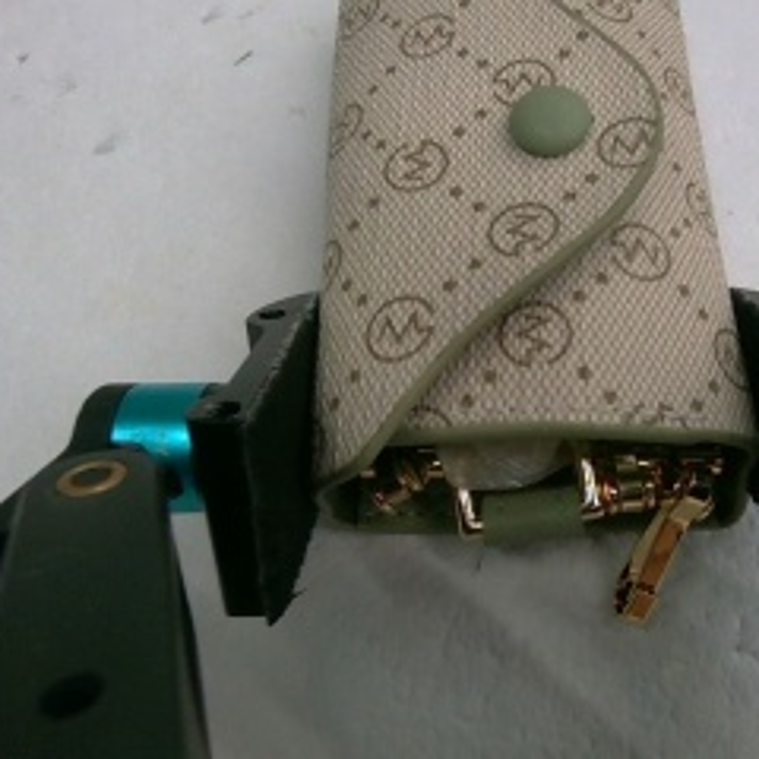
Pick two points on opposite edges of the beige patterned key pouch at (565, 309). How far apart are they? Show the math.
Real size ≈ 4.9 cm
Endpoints: (320, 309), (728, 309)
Size in pixels = 728 − 320 = 408 px
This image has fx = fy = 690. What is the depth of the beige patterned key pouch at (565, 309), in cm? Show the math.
Depth = focal length × real size ÷ size in pixels = 690 × 4.9 ÷ 408 = 8.3 cm
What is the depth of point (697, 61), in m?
0.14
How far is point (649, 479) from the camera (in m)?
0.09
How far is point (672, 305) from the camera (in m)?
0.09
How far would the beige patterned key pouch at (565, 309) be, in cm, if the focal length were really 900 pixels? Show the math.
Depth = focal length × real size ÷ size in pixels = 900 × 4.9 ÷ 408 = 10.8 cm
